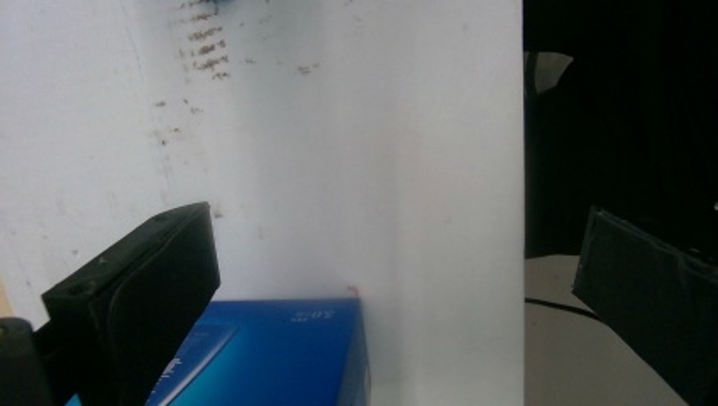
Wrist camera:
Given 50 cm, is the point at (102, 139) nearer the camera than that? Yes
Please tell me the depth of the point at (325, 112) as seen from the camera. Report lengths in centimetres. 28.8
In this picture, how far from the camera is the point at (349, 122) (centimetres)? 28.7
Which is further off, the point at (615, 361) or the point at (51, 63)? point at (615, 361)
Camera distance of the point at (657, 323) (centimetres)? 6.9
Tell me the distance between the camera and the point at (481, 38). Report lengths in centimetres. 26.3
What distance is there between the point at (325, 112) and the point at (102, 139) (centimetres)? 19.8
